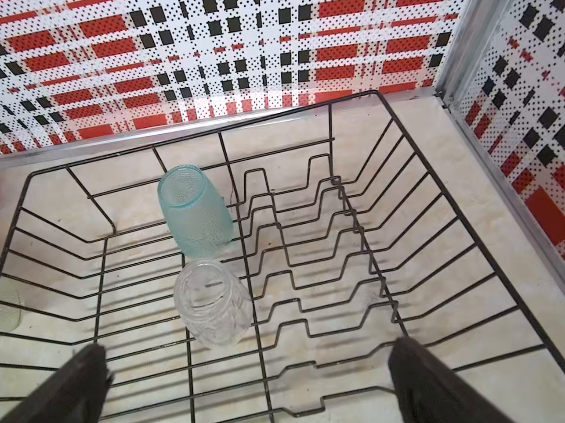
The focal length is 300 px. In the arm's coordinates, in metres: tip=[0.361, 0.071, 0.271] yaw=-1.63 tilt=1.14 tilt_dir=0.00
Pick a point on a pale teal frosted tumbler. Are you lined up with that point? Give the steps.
Pale teal frosted tumbler: pixel (198, 218)
Spot straight below the gripper: (284, 420)
Gap right in the picture ≈ -0.073 m
Gap up in the picture ≈ 0.161 m
Picture right, in the arm's axes = (cos(yaw), sin(yaw)) = (cos(-1.63), sin(-1.63)) = (-0.059, -0.998)
Picture up, in the arm's axes = (-sin(yaw), cos(yaw)) = (0.998, -0.059)
Move = gap right × picture right + gap up × picture up = -0.073 × (-0.059, -0.998) + 0.161 × (0.998, -0.059) = (0.165, 0.063) m
Goal = tip + move = (0.361, 0.071) + (0.165, 0.063) = (0.526, 0.134) m
Length of the move = √(0.165² + 0.063²) = 0.177 m
Lined up (within 0.02 m)? 0.177 ≥ 0.02, so no
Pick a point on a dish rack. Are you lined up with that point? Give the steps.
Dish rack: pixel (362, 262)
Spot straight below the gripper: (284, 420)
Gap right in the picture ≈ 0.110 m
Gap up in the picture ≈ 0.147 m
Picture right, in the arm's axes = (cos(yaw), sin(yaw)) = (cos(-1.63), sin(-1.63)) = (-0.059, -0.998)
Picture up, in the arm's axes = (-sin(yaw), cos(yaw)) = (0.998, -0.059)
Move = gap right × picture right + gap up × picture up = 0.110 × (-0.059, -0.998) + 0.147 × (0.998, -0.059) = (0.140, -0.118) m
Goal = tip + move = (0.361, 0.071) + (0.140, -0.118) = (0.501, -0.047) m
Length of the move = √(0.140² + (-0.118)²) = 0.183 m
Lined up (within 0.02 m)? 0.183 ≥ 0.02, so no
